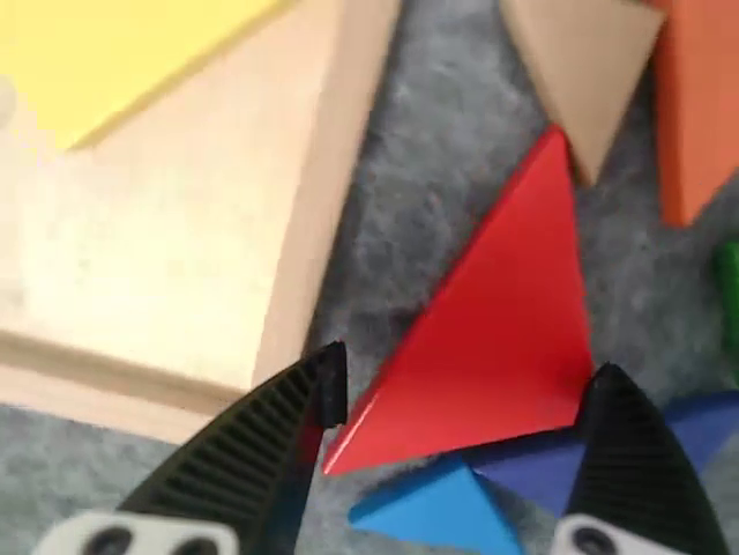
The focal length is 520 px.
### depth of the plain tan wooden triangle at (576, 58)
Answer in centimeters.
9.9 cm

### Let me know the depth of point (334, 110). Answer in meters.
0.104 m

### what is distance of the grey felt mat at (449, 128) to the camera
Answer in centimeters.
11.3 cm

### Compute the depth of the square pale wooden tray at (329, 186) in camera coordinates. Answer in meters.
0.108 m

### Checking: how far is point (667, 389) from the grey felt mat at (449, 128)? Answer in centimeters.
8.2 cm

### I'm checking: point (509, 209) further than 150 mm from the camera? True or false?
False

